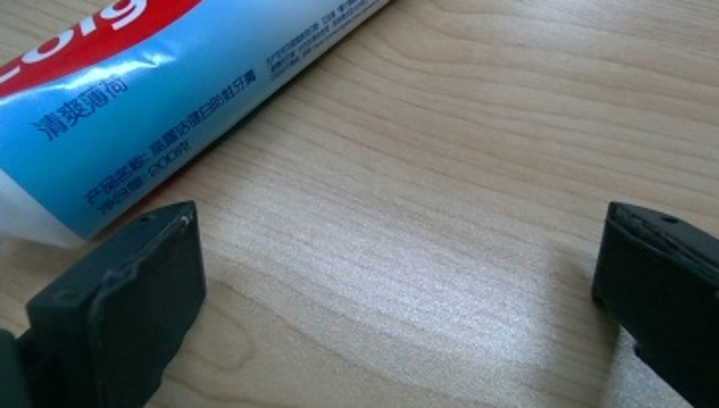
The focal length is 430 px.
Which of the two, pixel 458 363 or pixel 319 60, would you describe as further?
pixel 319 60

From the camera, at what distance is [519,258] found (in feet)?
0.34

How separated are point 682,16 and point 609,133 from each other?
59 millimetres

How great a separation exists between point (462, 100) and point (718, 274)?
78 mm

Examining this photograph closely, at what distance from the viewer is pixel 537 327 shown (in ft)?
0.32

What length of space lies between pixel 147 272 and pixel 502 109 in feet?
0.33

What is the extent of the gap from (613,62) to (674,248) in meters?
0.09

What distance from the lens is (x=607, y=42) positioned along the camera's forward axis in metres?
0.13

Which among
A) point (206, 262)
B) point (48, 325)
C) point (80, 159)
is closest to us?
point (48, 325)

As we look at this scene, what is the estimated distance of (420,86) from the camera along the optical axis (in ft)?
0.42

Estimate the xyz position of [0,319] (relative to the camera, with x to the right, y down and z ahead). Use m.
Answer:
(-0.082, 0.026, 0.098)

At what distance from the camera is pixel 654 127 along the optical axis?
12.0 centimetres

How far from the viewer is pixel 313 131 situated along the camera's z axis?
120 millimetres

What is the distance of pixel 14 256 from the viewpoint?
105 millimetres

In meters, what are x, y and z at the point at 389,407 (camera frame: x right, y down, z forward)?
(0.006, 0.042, 0.090)

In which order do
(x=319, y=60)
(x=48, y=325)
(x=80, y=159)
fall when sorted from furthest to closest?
1. (x=319, y=60)
2. (x=80, y=159)
3. (x=48, y=325)

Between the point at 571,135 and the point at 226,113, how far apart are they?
0.09 metres

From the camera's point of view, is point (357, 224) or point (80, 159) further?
point (357, 224)

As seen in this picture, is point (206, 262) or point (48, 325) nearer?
point (48, 325)

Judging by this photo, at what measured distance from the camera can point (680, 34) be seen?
0.14 m

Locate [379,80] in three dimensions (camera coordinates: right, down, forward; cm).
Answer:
(0.6, -3.7, 12.8)

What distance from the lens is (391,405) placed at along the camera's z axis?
0.09 m
